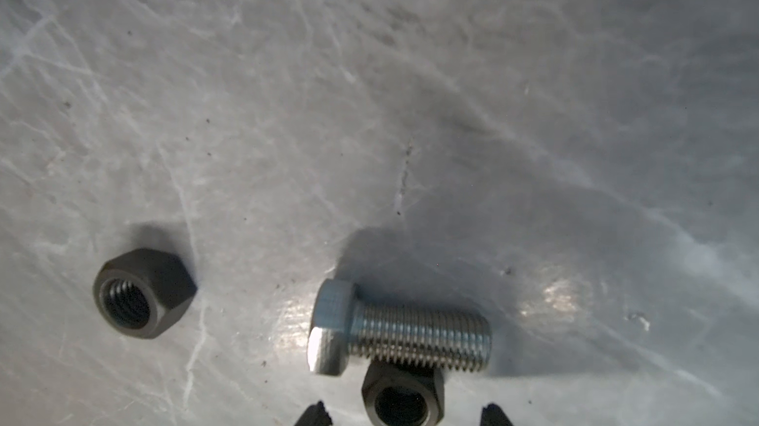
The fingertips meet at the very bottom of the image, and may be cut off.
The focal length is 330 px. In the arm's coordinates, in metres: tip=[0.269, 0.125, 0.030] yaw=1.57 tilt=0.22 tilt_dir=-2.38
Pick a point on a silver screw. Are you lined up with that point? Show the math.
Silver screw: at (401, 330)
Where the gripper would land: (404, 394)
Error right in the image: about 0.000 m
Error up in the image: about 0.025 m
Image right, in the arm's axes = (cos(yaw), sin(yaw)) = (cos(1.57), sin(1.57)) = (0.001, 1.000)
Image up, in the arm's axes = (-sin(yaw), cos(yaw)) = (-1.000, 0.001)
Move = error right * image right + error up * image up = 0.000 * (0.001, 1.000) + 0.025 * (-1.000, 0.001) = (-0.025, 0.000) m
New position = tip + move = (0.269, 0.125) + (-0.025, 0.000) = (0.244, 0.125) m
Length of the move = sqrt((-0.025)^2 + 0.000^2) = 0.025 m
Lined up (within 0.02 m)? 0.025 >= 0.02, so no
